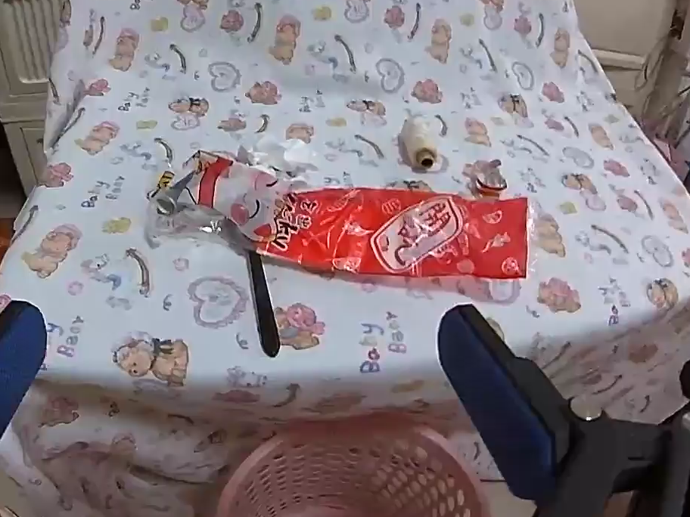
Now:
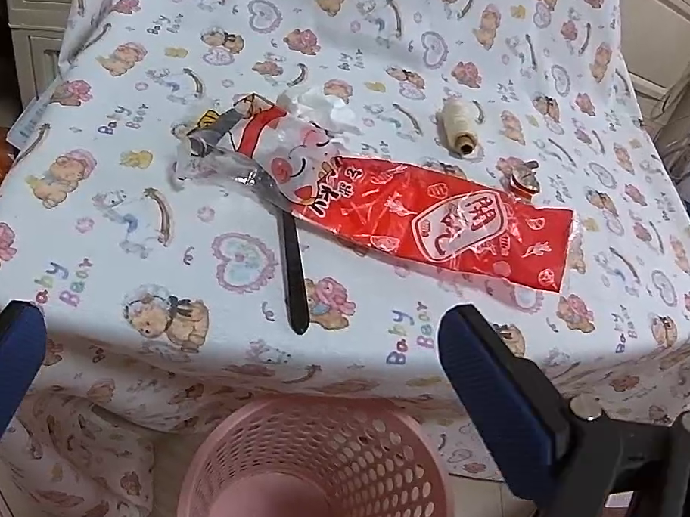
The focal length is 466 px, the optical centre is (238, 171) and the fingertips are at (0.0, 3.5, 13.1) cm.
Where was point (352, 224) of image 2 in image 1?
[314, 251]
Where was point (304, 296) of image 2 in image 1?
[274, 322]
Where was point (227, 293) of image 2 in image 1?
[204, 330]
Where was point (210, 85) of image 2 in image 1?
[179, 149]
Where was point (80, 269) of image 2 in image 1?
[73, 326]
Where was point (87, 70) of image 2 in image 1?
[67, 153]
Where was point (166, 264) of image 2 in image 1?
[147, 312]
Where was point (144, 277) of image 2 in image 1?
[129, 326]
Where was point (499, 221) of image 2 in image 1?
[455, 223]
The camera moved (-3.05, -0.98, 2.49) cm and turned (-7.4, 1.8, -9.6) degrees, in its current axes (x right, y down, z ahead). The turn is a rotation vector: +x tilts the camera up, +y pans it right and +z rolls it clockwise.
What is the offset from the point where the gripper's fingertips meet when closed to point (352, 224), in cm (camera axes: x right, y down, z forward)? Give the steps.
Same point in image 1: (314, 251)
Lens distortion: small
With the camera's turn undone = (314, 251) rotated by (7.4, -1.8, 9.6) degrees = (289, 200)
Shift in x = 289 - 352 = -63 px
Pixels from centre = 289 - 238 = 51 px
Depth = (focal length · move right - pixels from centre · move ahead) / shift = (466 · (-3.05) - 51 · 2.49) / (-63) = (-1421.3 - 126.99) / (-63) = -1548.29 / (-63) = 24.6 cm
Right of the camera ≈ 6.2 cm
Down from the camera ≈ 2.9 cm
From the fingertips = (right, down, depth) - fingertips = (6.2, 2.9, 24.6) - (0.0, 3.5, 13.1) = (6.2, -0.6, 11.5) cm
If I closed now, would that point be between the fingertips? no
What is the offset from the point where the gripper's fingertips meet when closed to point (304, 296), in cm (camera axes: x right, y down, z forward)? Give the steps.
Same point in image 1: (274, 322)
Lens distortion: small
With the camera's turn undone = (274, 322) rotated by (7.4, -1.8, 9.6) degrees = (239, 260)
Shift in x = 239 - 304 = -65 px
Pixels from centre = 239 - 238 = 1 px
Depth = (focal length · move right - pixels from centre · move ahead) / shift = (466 · (-3.05) - 1 · 2.49) / (-65) = (-1421.3 - 2.49) / (-65) = -1423.79 / (-65) = 21.9 cm
Right of the camera ≈ 3.2 cm
Down from the camera ≈ 6.1 cm
From the fingertips = (right, down, depth) - fingertips = (3.2, 6.1, 21.9) - (0.0, 3.5, 13.1) = (3.2, 2.6, 8.8) cm
If I closed now, would that point be between the fingertips? no
